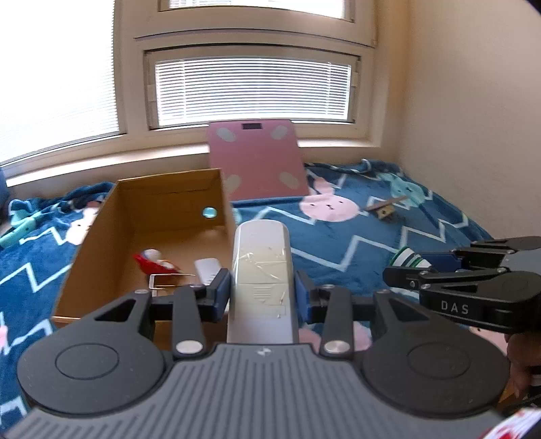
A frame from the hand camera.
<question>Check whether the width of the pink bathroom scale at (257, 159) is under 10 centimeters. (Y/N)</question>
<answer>N</answer>
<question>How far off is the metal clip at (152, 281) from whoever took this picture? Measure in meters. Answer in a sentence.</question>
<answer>The metal clip at (152, 281) appears at a camera distance of 0.368 meters.</answer>
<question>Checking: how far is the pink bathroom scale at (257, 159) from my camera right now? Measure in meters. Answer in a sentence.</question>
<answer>In camera coordinates, the pink bathroom scale at (257, 159) has a depth of 0.677 meters.</answer>
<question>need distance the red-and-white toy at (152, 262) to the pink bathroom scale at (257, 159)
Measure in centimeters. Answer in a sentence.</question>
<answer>A straight line from the red-and-white toy at (152, 262) to the pink bathroom scale at (257, 159) would be 41.1 centimeters long.</answer>
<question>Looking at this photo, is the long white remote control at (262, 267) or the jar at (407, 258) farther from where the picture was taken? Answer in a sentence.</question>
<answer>Given the long white remote control at (262, 267) and the jar at (407, 258), the farther one from the lens is the jar.</answer>
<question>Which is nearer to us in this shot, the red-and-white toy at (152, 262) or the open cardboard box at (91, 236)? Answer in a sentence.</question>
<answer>Between the red-and-white toy at (152, 262) and the open cardboard box at (91, 236), the one closer to the camera is the open cardboard box.</answer>
